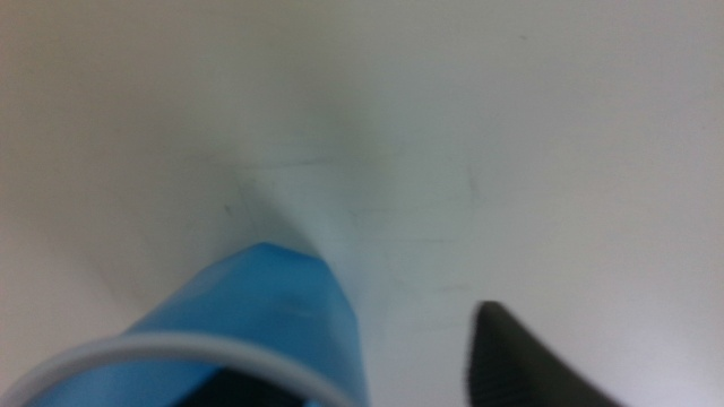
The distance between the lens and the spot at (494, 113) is 5.2 inches.
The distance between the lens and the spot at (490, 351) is 4.0 inches.
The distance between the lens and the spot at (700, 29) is 5.0 inches.
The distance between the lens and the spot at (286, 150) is 5.4 inches.
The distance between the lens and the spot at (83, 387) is 5.6 inches.
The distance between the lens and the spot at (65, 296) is 5.8 inches.
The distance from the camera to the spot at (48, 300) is 5.8 inches.
